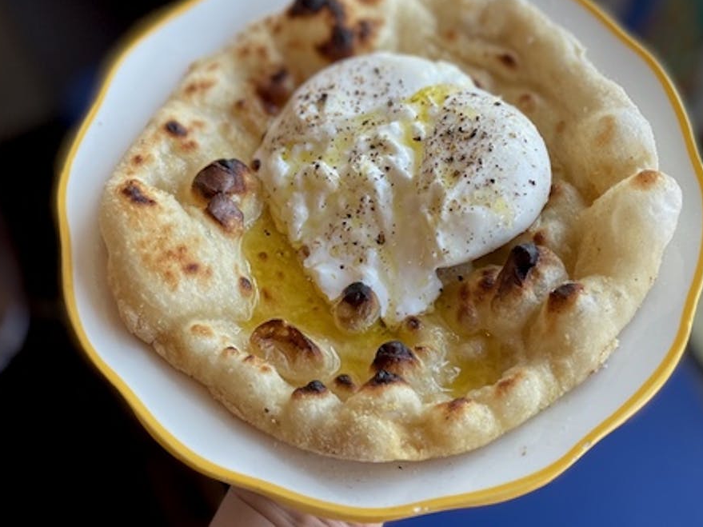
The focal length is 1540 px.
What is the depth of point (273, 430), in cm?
56.8
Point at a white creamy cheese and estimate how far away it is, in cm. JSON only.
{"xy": [399, 177], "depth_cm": 60.4}
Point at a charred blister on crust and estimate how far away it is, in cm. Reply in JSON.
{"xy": [285, 344], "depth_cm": 58.3}
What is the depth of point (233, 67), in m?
0.65
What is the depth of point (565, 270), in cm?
60.0
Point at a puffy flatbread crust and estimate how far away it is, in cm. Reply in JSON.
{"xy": [493, 298], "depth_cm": 58.7}
